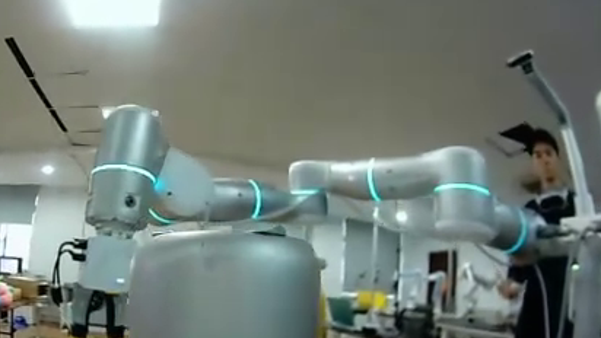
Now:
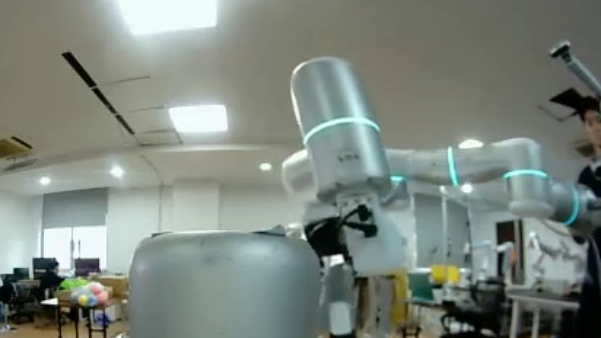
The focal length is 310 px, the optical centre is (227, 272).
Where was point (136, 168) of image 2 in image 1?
[66, 167]
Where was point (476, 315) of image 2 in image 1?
out of view
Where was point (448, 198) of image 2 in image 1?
[380, 225]
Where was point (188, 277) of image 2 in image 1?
moved
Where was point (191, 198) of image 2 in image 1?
hidden
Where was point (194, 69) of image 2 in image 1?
[131, 69]
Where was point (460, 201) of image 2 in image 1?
[392, 228]
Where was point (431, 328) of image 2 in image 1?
out of view
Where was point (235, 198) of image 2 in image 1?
hidden
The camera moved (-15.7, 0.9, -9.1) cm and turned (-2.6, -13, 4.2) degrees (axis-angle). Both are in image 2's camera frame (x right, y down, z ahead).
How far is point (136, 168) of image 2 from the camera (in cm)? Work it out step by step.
Same point in image 1: (66, 167)
Lens distortion: too large to triangulate
Estimated depth ≈ 442.0 cm
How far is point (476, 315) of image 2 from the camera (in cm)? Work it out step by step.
Same point in image 1: out of view, so can't triangulate
Estimated depth ≈ 179.8 cm
